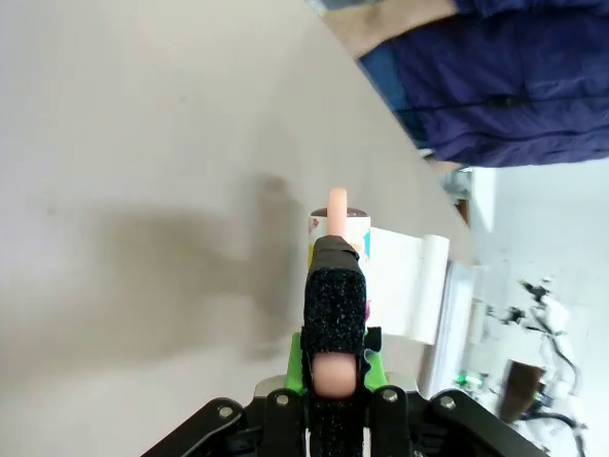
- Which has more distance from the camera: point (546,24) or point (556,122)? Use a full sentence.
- Between point (556,122) and point (546,24), the one lying at greater depth is point (556,122).
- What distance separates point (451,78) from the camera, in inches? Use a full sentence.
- Looking through the camera, point (451,78) is about 22.4 inches away.
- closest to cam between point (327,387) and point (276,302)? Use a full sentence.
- The nearer to the camera, of point (327,387) and point (276,302), is point (327,387).
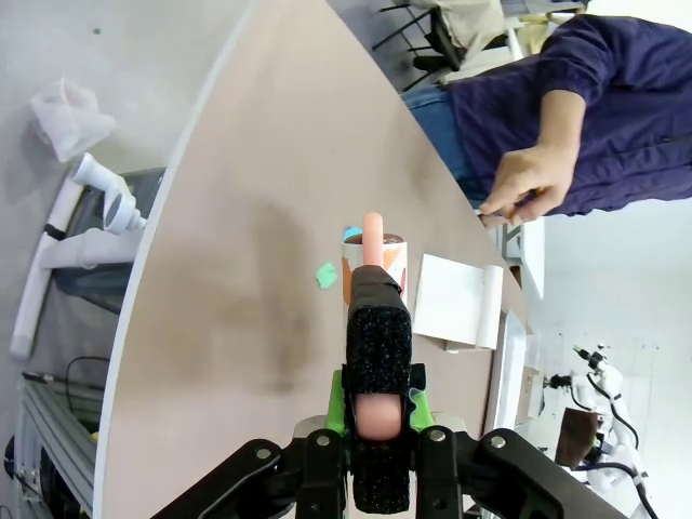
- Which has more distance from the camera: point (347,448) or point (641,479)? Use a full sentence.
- Between point (641,479) and point (347,448), the one lying at greater depth is point (641,479).
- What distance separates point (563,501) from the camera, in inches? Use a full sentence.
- Looking through the camera, point (563,501) is about 2.6 inches away.
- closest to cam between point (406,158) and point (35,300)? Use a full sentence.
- The nearer to the camera, of point (406,158) and point (35,300), is point (406,158).
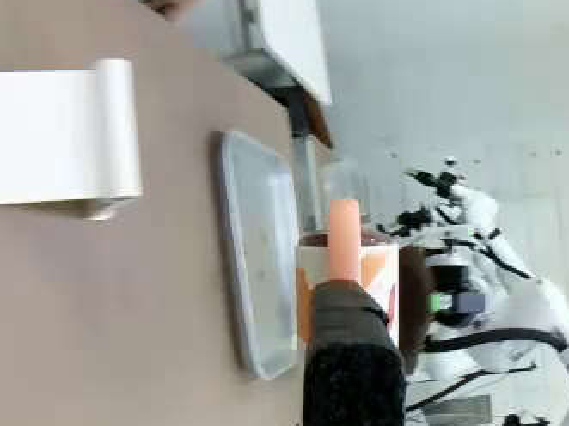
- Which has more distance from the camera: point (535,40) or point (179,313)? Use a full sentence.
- Between point (179,313) and point (535,40), the one lying at greater depth is point (535,40).
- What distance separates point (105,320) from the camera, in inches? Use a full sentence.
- Looking through the camera, point (105,320) is about 21.1 inches away.
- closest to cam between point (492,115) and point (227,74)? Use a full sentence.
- The nearer to the camera, of point (492,115) and point (227,74), is point (227,74).
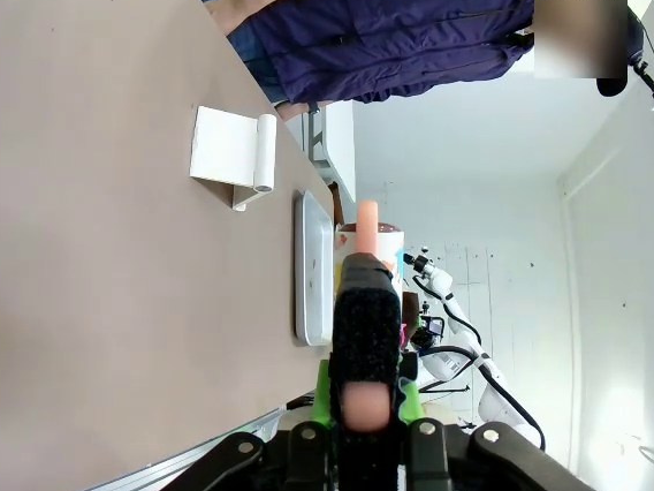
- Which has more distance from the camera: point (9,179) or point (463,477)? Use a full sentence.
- Between point (463,477) and point (9,179), the one lying at greater depth is point (9,179).
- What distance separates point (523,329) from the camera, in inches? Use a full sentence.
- Looking through the camera, point (523,329) is about 138.3 inches away.
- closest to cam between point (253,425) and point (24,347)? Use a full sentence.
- The nearer to the camera, of point (253,425) and point (24,347), is point (24,347).
